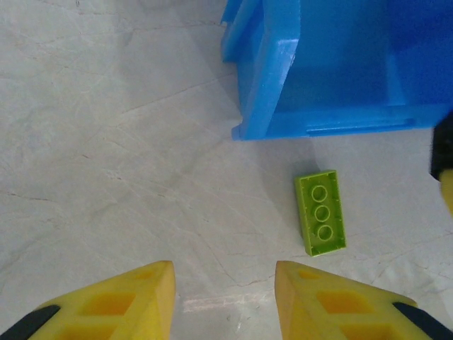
**If the green brick @ (316, 190) were knocked straight sideways toward the farther of the photo's left and right edges, which edge would it head for, right or left?
A: right B: left**
B: left

**If someone wants the gripper to back off from the green brick @ (316, 190), which way, left or right, should they move it in the camera's view?
A: left B: right**
A: left

